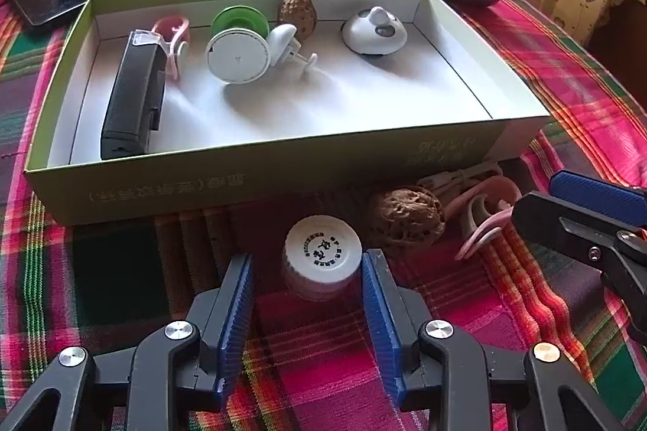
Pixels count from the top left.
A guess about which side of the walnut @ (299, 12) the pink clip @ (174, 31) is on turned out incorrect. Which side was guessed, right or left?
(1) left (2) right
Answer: 2
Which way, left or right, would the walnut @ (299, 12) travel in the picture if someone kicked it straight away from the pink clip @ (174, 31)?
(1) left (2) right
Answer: 2
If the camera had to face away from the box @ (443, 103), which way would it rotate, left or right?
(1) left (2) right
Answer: 1
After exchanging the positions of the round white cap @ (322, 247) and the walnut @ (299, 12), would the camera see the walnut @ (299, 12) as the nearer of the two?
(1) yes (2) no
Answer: 1
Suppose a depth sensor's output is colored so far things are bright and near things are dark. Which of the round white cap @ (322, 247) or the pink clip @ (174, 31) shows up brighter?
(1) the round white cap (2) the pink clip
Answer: 2
